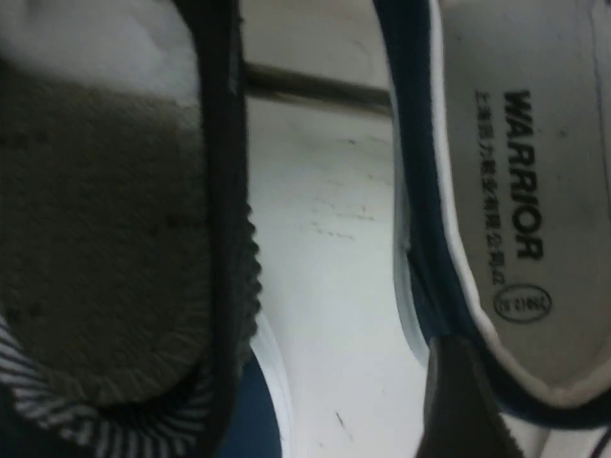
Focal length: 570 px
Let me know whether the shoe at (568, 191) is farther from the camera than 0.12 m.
Yes

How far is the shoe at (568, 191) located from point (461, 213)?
The segment joining the shoe at (568, 191) and point (461, 213) has a length of 0.031 m.

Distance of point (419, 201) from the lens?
The scene depth at point (419, 201) is 0.131 m.

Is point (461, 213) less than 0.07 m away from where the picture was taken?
No

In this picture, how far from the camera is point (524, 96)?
From the lens, point (524, 96) is about 0.167 m away.

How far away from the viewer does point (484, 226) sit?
In this image, the depth of point (484, 226) is roughly 0.164 m.

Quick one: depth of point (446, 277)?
The estimated depth of point (446, 277) from the camera is 0.128 m.

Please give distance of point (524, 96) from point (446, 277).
In the real scene, point (524, 96) and point (446, 277) are separated by 0.071 m, point to point.

